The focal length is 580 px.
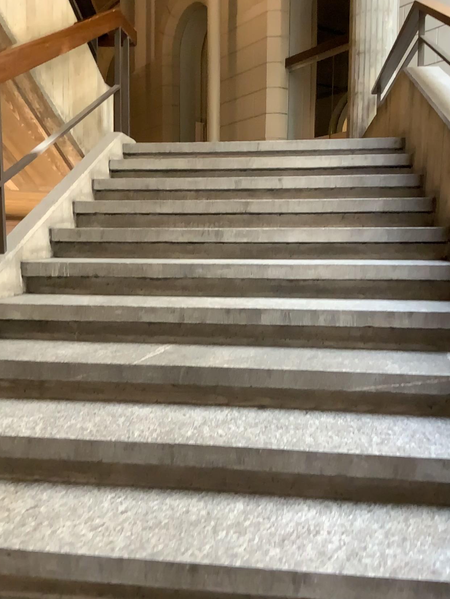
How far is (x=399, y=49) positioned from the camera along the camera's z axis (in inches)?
170

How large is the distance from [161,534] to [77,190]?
2437 mm

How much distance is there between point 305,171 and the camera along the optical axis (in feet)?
12.0

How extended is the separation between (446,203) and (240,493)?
6.14 feet

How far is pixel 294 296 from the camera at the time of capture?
7.91 feet

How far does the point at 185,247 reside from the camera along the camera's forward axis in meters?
2.95

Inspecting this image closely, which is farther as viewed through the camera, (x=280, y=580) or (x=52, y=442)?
(x=52, y=442)

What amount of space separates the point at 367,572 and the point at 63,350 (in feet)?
4.22

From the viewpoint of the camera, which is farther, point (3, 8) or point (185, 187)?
point (185, 187)

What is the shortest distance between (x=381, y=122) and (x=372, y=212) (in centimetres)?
150

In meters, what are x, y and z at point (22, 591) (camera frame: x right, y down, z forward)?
(-0.49, 0.71, 1.41)

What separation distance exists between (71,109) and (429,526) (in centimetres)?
318

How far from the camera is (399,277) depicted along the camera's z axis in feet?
7.95

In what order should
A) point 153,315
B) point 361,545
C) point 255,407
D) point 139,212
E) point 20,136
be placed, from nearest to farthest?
1. point 361,545
2. point 255,407
3. point 153,315
4. point 139,212
5. point 20,136

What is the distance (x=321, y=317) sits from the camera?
2.24m

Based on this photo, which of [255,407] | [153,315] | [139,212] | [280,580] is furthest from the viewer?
[139,212]

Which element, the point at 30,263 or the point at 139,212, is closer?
the point at 30,263

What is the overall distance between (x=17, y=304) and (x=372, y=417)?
4.83 ft

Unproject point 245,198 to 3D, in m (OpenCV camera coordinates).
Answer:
(0.12, -0.60, 3.40)

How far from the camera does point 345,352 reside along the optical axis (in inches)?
81.3

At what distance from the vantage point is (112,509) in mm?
1521

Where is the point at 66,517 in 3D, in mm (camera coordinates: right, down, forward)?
(-406, 560, 1476)

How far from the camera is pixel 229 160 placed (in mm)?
3852
